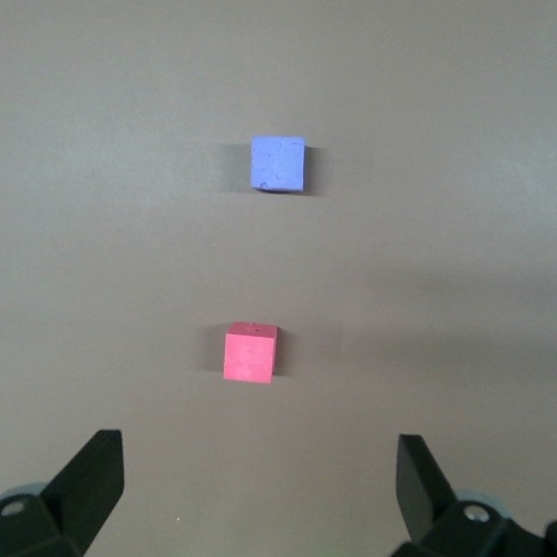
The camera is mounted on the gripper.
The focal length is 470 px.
Do we move right or left to line up with the red-pink block at (250, 342)?
Left

From the wrist camera view, how far is the purple-blue cube at (277, 155) from the fingertips?
0.429 m

Is the red-pink block at (250, 342) still farther away than 0.8 m along the line the tool tip is pointing?
No

